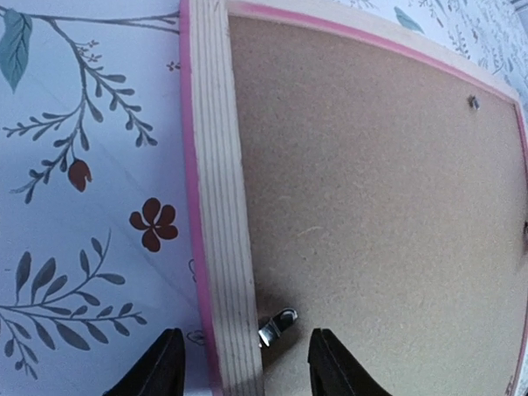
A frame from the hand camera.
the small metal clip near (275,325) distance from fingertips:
0.5in
